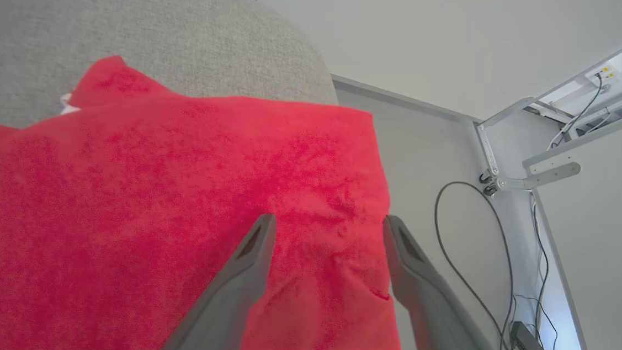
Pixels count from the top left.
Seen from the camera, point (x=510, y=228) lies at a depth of 66 cm.
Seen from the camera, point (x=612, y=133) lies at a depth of 44 cm.
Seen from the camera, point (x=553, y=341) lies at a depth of 60 cm.
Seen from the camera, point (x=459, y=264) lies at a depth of 59 cm.
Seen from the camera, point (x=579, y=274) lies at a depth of 48 cm.
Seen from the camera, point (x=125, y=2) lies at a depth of 22 cm.
